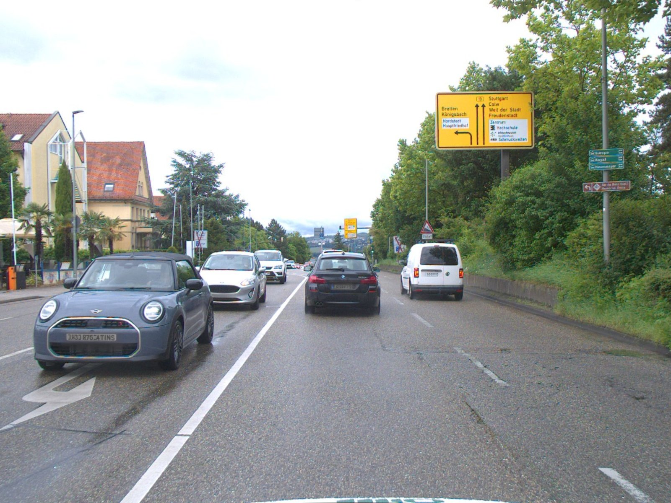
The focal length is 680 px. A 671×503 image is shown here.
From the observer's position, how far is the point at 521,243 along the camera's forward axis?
21.6 meters

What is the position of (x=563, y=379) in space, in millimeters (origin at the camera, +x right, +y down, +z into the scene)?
(2705, 1446, 7957)

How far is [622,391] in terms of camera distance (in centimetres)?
723

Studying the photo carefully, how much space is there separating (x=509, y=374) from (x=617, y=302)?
653cm

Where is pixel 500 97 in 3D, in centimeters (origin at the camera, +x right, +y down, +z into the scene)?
(604, -540, 2461)

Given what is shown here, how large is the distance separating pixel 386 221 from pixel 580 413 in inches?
2449

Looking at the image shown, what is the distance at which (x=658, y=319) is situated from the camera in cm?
1158

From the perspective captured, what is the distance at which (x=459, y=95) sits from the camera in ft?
80.9

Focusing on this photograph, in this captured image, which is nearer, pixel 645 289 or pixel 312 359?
pixel 312 359

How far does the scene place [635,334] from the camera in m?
11.9

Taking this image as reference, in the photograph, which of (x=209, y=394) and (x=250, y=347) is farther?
(x=250, y=347)

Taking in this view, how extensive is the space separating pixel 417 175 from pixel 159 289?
43921 millimetres

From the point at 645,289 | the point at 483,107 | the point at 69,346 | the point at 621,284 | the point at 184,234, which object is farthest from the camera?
the point at 184,234

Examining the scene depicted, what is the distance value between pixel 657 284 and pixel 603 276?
212 centimetres

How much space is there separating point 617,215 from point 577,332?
12.8 ft

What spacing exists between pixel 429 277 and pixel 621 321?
888 centimetres

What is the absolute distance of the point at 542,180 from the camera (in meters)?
20.3

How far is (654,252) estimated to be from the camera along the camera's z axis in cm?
1450

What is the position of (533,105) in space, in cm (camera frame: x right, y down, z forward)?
(836, -590, 2835)

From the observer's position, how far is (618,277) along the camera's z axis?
14.5 metres

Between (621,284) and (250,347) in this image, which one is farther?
(621,284)

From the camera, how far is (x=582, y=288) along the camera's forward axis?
15.5 meters

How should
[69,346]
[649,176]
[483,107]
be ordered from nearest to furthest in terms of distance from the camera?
[69,346], [649,176], [483,107]
